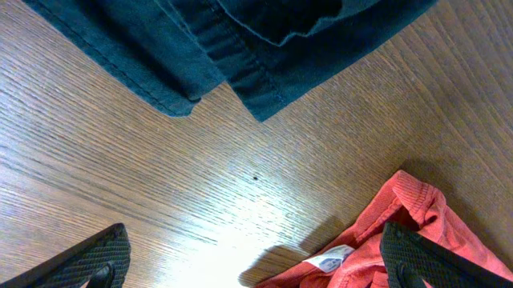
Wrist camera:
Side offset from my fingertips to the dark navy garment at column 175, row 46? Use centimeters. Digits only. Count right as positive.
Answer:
-2.8
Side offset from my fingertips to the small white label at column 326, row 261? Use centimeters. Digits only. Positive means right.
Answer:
+5.5
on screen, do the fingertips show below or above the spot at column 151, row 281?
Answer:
above
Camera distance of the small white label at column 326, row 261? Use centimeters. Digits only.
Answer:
20.3
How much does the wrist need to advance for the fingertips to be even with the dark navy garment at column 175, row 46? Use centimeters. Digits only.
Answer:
2.5
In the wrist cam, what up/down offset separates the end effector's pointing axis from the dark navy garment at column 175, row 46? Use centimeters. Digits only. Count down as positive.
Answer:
-6.3
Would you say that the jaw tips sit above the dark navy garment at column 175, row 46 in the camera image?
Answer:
no
